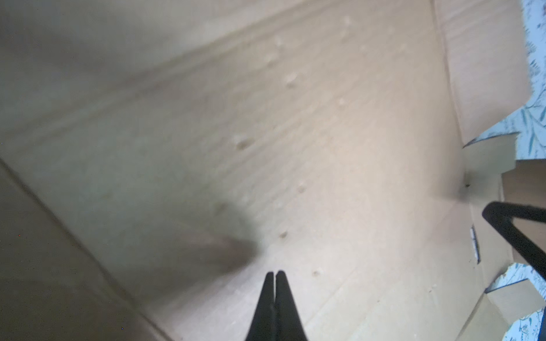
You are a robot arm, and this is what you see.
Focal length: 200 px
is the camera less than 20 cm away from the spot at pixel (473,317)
No
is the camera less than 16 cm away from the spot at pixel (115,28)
Yes
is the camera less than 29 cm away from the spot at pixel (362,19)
Yes
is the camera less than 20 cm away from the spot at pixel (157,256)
Yes
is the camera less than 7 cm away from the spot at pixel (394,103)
No
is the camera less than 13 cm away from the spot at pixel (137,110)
Yes
